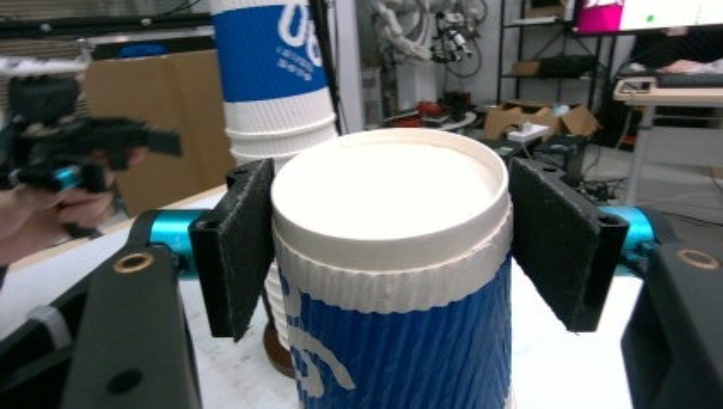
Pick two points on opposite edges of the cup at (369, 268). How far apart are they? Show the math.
Real span ≈ 5.3 cm
Endpoints: (280, 268), (510, 268)
Span in the image = 510 - 280 = 230 px
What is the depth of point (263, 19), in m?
0.218
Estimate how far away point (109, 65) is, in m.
1.654
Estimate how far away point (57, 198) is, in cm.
30.4
